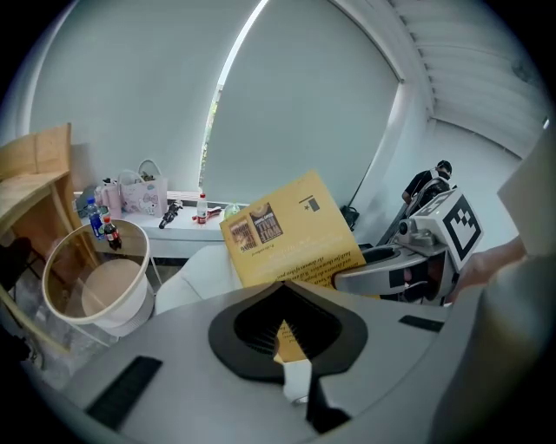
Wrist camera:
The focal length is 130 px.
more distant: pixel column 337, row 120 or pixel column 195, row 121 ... pixel column 337, row 120
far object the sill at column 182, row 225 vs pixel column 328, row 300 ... sill at column 182, row 225
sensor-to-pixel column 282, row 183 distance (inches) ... 42.4
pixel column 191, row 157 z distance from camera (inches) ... 29.4
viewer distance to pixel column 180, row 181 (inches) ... 31.7
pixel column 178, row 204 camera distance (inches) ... 30.8
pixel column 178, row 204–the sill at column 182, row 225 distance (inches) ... 7.1
